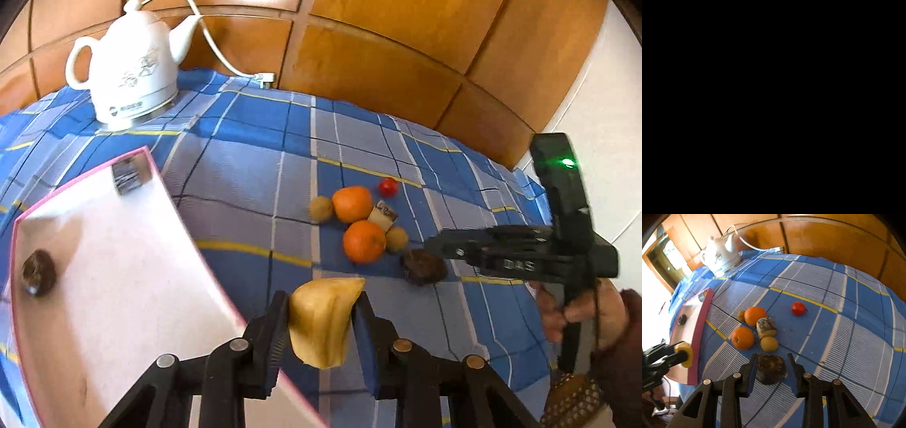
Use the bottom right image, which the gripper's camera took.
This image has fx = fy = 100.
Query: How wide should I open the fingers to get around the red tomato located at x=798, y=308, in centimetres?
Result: ~2.8 centimetres
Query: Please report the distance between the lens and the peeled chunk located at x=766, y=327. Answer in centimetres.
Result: ~15.7 centimetres
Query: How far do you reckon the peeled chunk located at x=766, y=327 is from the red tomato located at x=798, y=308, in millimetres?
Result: ~68 millimetres
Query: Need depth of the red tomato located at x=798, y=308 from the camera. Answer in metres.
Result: ~0.174 metres
